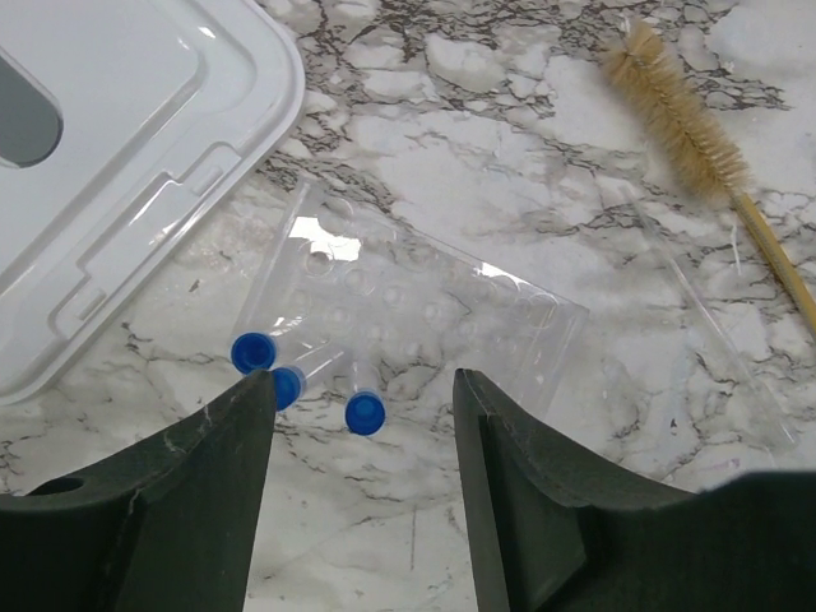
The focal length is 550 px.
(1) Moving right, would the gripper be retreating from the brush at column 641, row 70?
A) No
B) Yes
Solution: A
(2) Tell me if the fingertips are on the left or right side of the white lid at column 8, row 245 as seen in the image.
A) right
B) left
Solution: A
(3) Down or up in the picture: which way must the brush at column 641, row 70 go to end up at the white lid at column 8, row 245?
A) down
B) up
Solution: A
